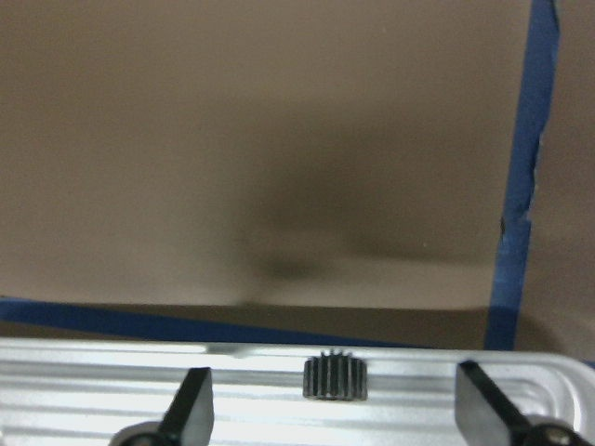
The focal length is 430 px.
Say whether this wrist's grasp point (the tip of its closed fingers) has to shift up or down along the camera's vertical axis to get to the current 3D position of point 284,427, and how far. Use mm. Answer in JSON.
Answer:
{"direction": "down", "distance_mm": 20}

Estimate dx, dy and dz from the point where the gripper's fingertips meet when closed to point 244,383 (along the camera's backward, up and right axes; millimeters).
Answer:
(-3, -3, -32)

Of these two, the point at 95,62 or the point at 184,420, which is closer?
the point at 184,420

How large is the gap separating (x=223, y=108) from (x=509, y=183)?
10.1 centimetres

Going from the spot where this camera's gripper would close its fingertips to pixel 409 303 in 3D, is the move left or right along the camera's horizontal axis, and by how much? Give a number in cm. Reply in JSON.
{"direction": "right", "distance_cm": 2.7}

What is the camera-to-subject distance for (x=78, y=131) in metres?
0.16

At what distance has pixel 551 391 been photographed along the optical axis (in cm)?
14.9

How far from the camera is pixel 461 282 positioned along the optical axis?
151mm

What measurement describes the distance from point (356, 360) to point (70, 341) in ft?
0.36

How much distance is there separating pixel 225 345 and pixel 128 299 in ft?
0.14

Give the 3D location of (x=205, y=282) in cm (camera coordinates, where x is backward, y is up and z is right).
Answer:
(-16.3, -2.3, -3.5)

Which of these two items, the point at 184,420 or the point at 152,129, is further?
the point at 152,129

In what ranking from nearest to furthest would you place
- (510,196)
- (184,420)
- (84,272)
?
(184,420), (510,196), (84,272)

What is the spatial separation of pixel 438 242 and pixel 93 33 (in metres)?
0.14

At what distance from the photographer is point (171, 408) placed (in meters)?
0.12

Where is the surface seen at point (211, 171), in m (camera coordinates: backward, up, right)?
(-0.157, 0.019, -0.032)

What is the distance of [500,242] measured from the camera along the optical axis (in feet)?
0.48

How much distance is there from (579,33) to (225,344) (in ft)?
0.52

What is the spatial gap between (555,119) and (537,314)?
6.6 cm

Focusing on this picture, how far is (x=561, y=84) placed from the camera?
13.9cm

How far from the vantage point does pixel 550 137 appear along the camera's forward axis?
5.57 inches

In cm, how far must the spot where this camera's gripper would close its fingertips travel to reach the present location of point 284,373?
1.8

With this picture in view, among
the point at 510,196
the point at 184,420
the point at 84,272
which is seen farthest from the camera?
the point at 84,272

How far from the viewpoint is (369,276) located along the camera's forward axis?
155 mm

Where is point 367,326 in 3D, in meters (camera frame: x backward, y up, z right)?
(-0.157, -0.038, 0.025)

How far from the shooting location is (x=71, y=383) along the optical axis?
0.17 meters

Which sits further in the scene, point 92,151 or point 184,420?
point 92,151
